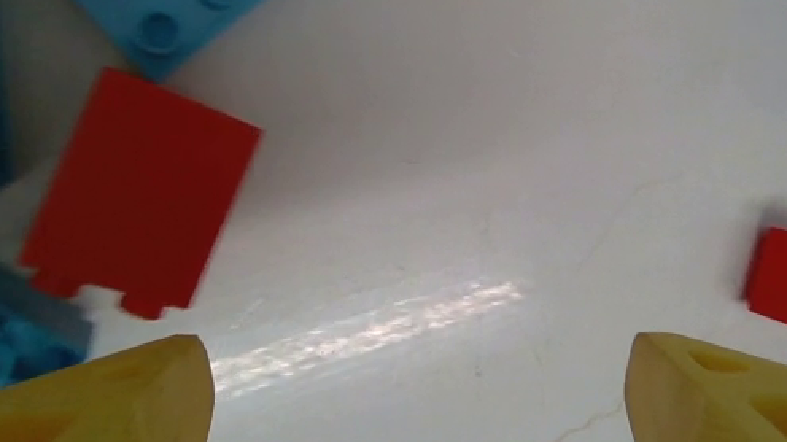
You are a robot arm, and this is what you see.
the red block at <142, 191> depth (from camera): 0.116 meters.
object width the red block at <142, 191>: 0.031 meters.
